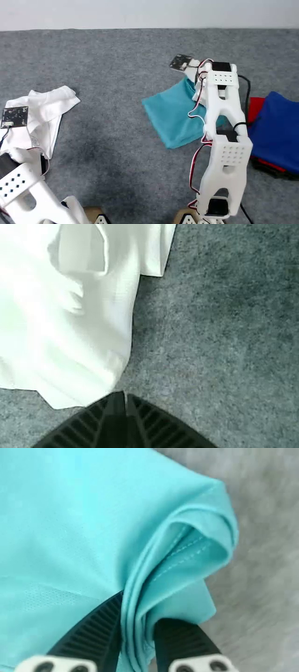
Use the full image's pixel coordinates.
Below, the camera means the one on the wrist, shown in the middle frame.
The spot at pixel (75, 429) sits 109 millimeters from the camera.
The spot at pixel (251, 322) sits 196 millimeters from the camera.
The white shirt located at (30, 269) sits 146 millimeters from the camera.
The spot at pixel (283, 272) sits 192 millimeters from the camera.
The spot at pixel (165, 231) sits 191 millimeters from the camera.
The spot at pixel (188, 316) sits 200 millimeters from the camera.
